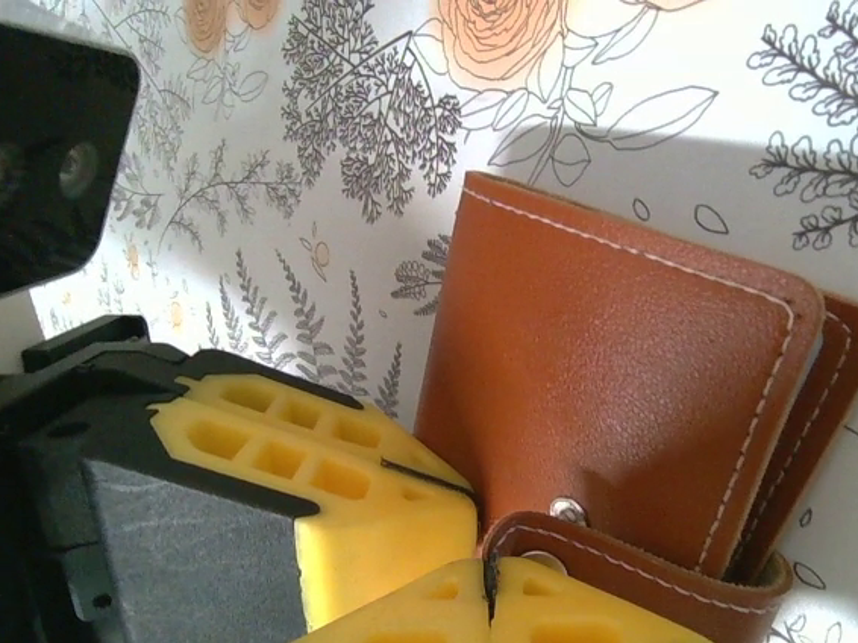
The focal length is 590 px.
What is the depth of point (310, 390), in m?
0.14
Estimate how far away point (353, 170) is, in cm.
16.5
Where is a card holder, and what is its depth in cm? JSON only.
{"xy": [640, 385], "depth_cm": 9.2}
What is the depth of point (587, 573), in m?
0.09
